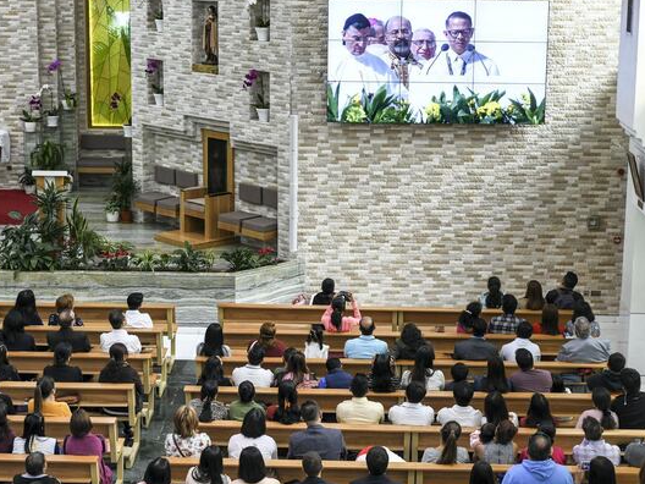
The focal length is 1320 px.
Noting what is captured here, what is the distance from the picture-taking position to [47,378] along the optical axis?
10439 mm

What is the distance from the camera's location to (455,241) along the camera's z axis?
56.4 ft

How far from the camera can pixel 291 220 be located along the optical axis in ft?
56.6

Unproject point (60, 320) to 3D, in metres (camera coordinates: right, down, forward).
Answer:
(-2.42, 0.73, 12.15)

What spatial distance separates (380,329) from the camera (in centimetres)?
1394

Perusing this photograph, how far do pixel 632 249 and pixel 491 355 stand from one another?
14.0 feet

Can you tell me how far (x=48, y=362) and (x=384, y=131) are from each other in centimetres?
638

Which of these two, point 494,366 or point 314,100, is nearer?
point 494,366

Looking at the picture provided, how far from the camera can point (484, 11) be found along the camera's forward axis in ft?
53.5

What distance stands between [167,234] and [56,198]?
2411mm

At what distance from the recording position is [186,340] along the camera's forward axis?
15.6 m

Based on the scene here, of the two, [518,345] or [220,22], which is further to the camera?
[220,22]

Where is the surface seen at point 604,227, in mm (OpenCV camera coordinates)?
(3653, -183, 17149)

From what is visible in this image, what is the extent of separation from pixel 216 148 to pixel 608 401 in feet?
32.6

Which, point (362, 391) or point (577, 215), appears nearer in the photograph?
point (362, 391)

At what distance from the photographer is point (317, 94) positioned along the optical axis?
16.9 metres

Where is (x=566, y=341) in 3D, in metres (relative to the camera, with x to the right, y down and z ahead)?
(2.39, 0.98, 13.01)

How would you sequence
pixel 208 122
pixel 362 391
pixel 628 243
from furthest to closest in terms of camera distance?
pixel 208 122, pixel 628 243, pixel 362 391

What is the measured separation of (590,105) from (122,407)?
26.3ft

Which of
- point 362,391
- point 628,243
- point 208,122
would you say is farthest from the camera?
point 208,122

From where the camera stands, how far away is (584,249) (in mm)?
17197

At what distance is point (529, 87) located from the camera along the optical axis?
54.1 feet

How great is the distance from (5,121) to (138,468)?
1140 cm
